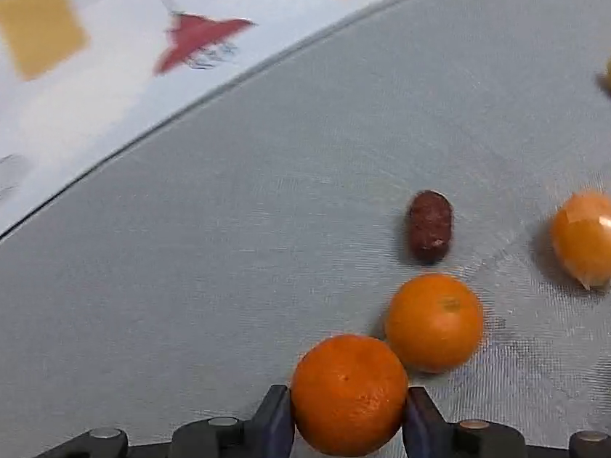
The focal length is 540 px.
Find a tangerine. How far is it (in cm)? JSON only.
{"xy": [591, 230], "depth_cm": 19.8}
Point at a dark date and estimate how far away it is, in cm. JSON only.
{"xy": [429, 213], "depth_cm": 22.5}
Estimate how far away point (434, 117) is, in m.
0.279
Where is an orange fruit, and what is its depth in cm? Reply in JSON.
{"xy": [349, 387], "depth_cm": 13.7}
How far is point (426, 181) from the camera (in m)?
0.255
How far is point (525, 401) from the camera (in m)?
0.188
